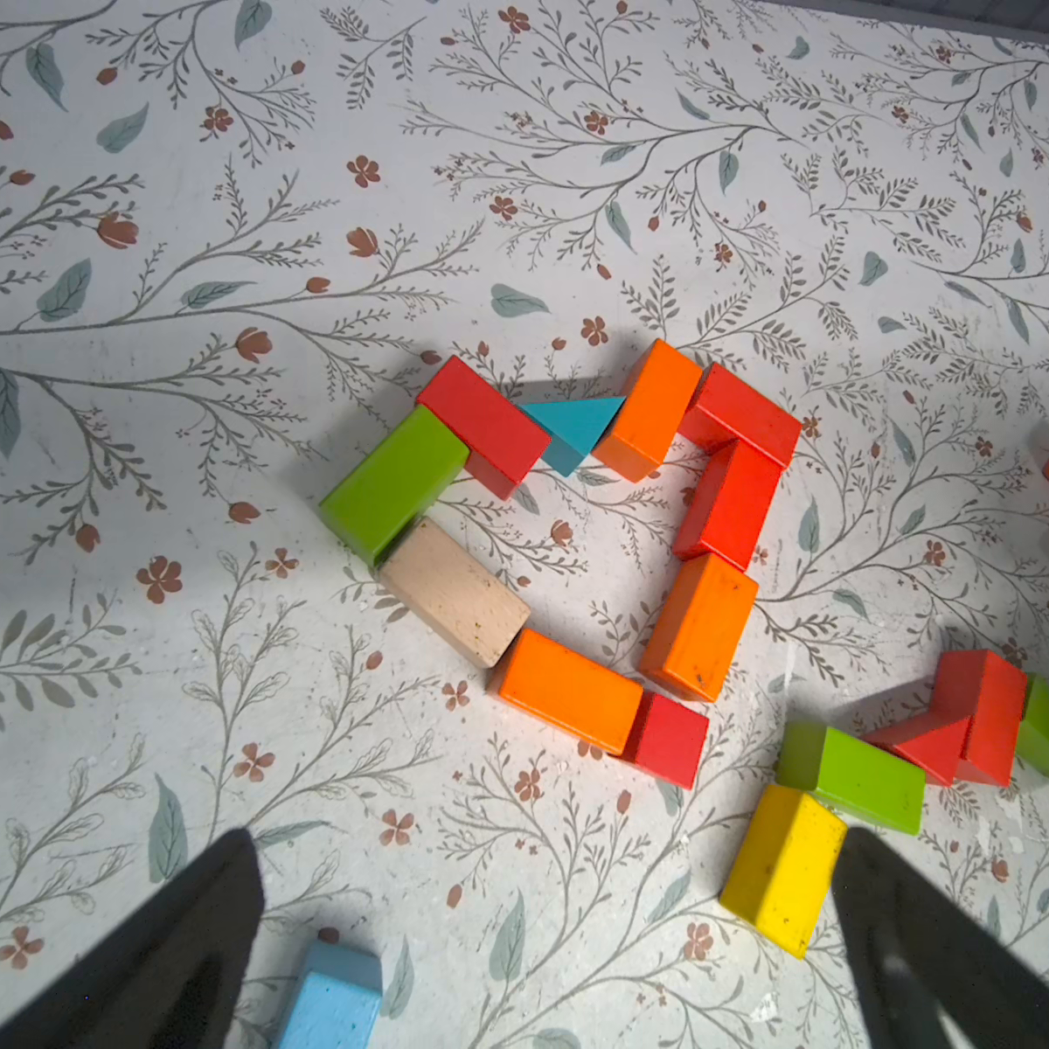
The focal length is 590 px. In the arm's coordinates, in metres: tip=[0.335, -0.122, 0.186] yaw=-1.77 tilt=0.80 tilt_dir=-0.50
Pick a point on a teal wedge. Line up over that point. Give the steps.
Teal wedge: at (573, 432)
Going straight down, the gripper lands at: (431, 763)
Error right in the image ~ 0.057 m
Error up in the image ~ 0.137 m
Image right, in the arm's axes = (cos(yaw), sin(yaw)) = (cos(-1.77), sin(-1.77)) = (-0.198, -0.980)
Image up, in the arm's axes = (-sin(yaw), cos(yaw)) = (0.980, -0.198)
Move = error right * image right + error up * image up = 0.057 * (-0.198, -0.980) + 0.137 * (0.980, -0.198) = (0.123, -0.083) m
Target = tip + move = (0.335, -0.122) + (0.123, -0.083) = (0.458, -0.205) m
Length of the move = sqrt(0.123**2 + (-0.083)**2) = 0.148 m
Lined up before moving (within 0.02 m)? 0.148 >= 0.02, so no
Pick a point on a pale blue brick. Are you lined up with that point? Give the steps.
Pale blue brick: at (332, 1000)
Going straight down, the gripper lands at: (431, 763)
Error right in the image ~ -0.033 m
Error up in the image ~ -0.070 m
Image right, in the arm's axes = (cos(yaw), sin(yaw)) = (cos(-1.77), sin(-1.77)) = (-0.198, -0.980)
Image up, in the arm's axes = (-sin(yaw), cos(yaw)) = (0.980, -0.198)
Move = error right * image right + error up * image up = -0.033 * (-0.198, -0.980) + (-0.070) * (0.980, -0.198) = (-0.062, 0.046) m
Target = tip + move = (0.335, -0.122) + (-0.062, 0.046) = (0.273, -0.076) m
Length of the move = sqrt((-0.062)**2 + 0.046**2) = 0.077 m
Lined up (within 0.02 m)? 0.077 >= 0.02, so no
